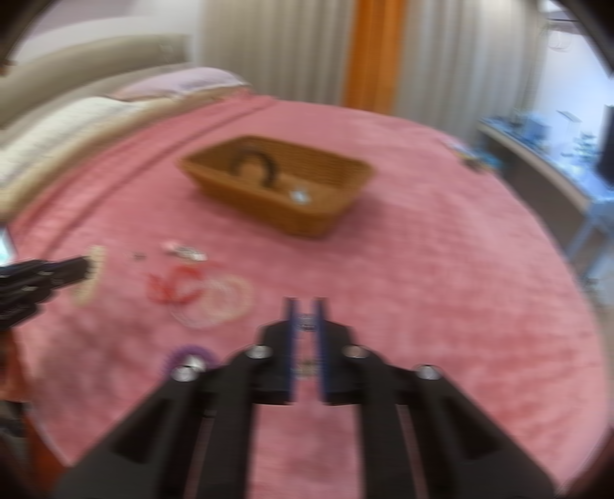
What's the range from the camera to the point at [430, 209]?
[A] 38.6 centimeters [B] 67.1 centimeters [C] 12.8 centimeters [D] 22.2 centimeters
[A] 38.6 centimeters

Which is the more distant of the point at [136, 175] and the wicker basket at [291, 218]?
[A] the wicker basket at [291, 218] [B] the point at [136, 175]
[B] the point at [136, 175]

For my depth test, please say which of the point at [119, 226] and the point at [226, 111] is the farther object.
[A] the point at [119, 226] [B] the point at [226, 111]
[B] the point at [226, 111]

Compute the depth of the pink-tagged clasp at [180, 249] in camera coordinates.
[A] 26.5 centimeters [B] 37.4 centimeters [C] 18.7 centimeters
[A] 26.5 centimeters

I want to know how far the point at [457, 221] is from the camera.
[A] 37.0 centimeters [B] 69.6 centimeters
[A] 37.0 centimeters

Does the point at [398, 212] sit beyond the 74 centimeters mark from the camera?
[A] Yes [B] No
[B] No

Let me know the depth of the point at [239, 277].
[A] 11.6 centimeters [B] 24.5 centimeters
[B] 24.5 centimeters

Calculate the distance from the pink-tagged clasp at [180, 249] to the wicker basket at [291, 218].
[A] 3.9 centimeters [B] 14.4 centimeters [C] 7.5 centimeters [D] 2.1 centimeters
[B] 14.4 centimeters

